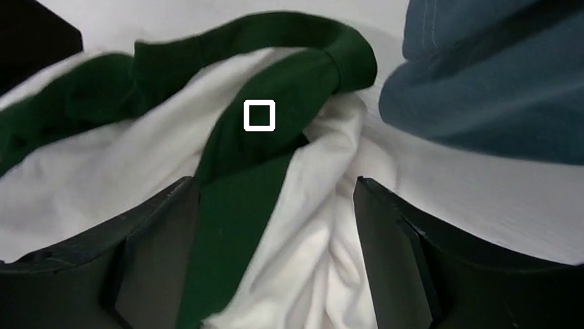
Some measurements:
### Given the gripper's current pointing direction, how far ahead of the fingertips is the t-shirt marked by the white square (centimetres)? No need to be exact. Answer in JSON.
{"estimate_cm": 8}

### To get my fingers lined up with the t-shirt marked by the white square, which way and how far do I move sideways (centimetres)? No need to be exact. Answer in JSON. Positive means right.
{"right_cm": -1}

